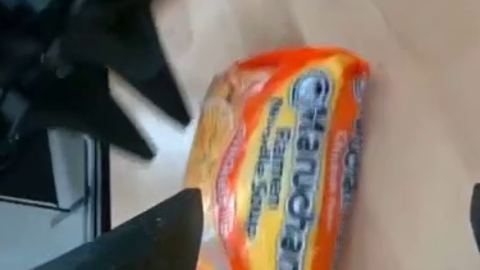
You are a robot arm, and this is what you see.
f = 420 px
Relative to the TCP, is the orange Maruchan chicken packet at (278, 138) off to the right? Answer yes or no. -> no
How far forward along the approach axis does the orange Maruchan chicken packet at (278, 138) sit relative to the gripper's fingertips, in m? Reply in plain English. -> Along the gripper's pointing direction, the orange Maruchan chicken packet at (278, 138) lies ahead of the fingertips by 0.088 m.
